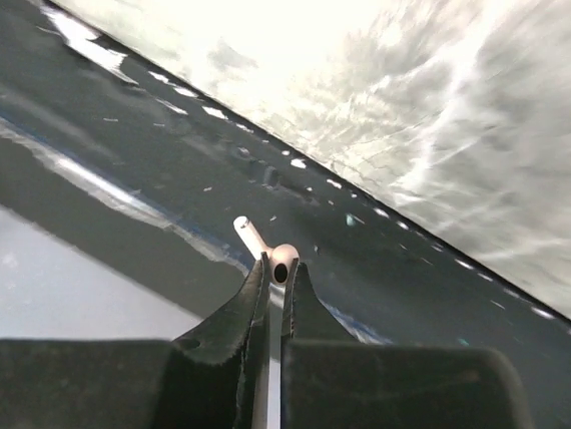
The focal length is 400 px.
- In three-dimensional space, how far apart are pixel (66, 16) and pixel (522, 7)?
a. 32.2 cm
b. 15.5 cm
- b. 15.5 cm
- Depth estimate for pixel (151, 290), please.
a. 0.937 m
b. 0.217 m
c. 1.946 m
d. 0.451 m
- b. 0.217 m
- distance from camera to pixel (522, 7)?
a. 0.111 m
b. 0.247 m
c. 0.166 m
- a. 0.111 m
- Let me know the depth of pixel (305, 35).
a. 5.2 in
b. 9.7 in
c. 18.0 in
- a. 5.2 in
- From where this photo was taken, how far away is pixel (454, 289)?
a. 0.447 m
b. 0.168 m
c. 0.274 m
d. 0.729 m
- b. 0.168 m
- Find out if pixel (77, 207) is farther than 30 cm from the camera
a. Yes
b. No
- b. No
